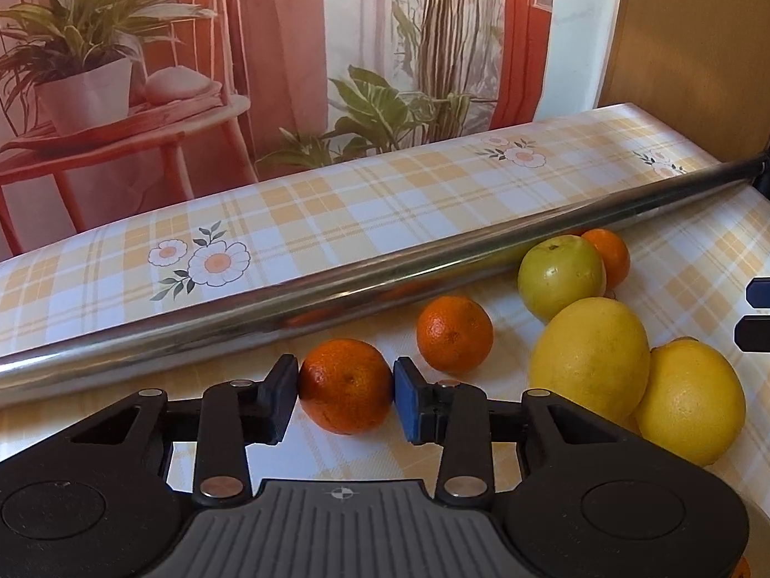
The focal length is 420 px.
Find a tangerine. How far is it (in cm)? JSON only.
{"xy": [345, 383], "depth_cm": 13.8}
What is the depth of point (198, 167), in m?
0.561
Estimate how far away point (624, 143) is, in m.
0.361
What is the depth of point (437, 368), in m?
0.177
